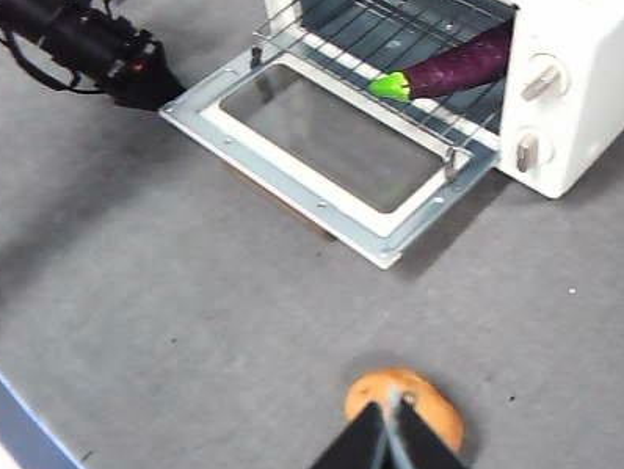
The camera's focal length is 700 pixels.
[INFO] line length the eggplant @ x=458, y=66 to the point at x=408, y=355 (m): 0.247
[INFO] the eggplant @ x=458, y=66 distance from lens (m): 0.600
[INFO] measured depth of the point at x=408, y=355 (m): 0.570
[INFO] the point at x=587, y=309 distance from lens (m): 0.573
[INFO] direct distance the point at x=447, y=93–the point at x=112, y=399 (m): 0.376
[INFO] the point at x=195, y=283 depth estimate (m): 0.636
[INFO] the point at x=543, y=198 distance to camera (m): 0.648
[INFO] farther target (the point at x=16, y=262, the point at x=112, y=399): point at x=16, y=262
